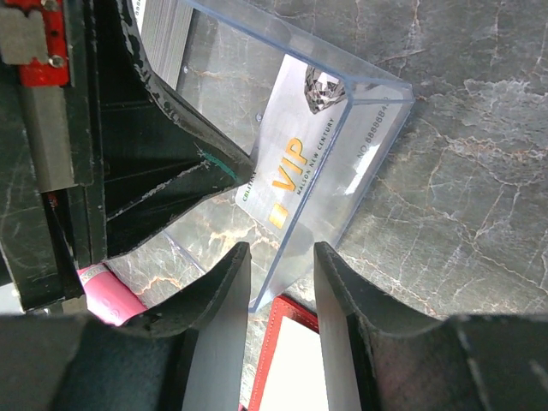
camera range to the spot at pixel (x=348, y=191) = 16 centimeters
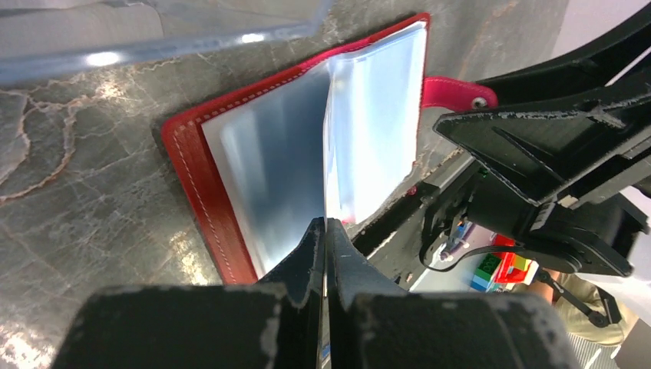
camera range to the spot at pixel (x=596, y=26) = 46 centimeters
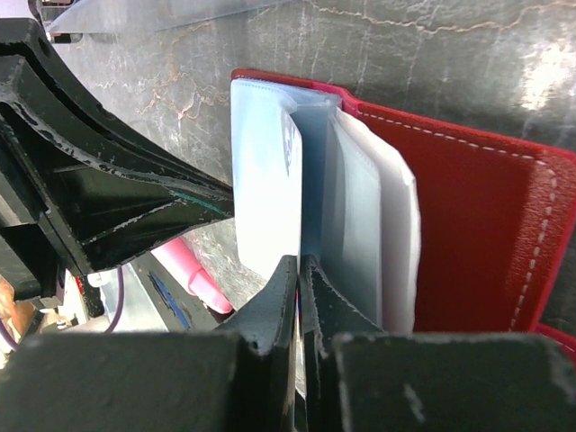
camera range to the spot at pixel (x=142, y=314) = 54 centimeters
